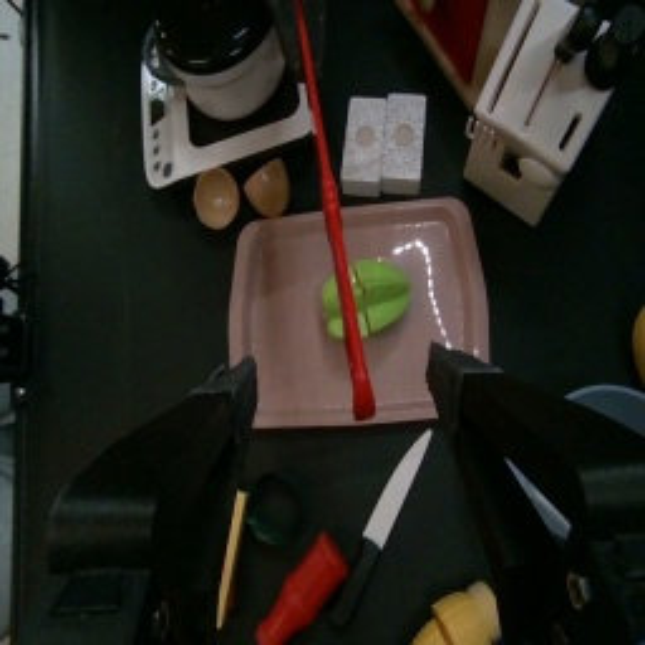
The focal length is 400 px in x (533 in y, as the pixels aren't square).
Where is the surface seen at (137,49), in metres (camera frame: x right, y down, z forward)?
(-0.198, -0.215, 0.414)

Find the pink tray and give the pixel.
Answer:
(283, 353)

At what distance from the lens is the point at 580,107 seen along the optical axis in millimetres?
255

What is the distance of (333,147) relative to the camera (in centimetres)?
35.4

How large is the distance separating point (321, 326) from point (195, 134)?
0.17 meters

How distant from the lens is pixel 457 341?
1.007 ft

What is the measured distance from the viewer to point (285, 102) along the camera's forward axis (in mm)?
336

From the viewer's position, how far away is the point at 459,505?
287mm

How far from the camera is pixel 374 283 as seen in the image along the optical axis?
0.30 metres

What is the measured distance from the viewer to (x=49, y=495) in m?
0.32

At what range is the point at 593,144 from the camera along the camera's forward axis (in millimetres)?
329

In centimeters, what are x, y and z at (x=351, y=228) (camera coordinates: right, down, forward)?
(2.3, -5.8, 33.4)
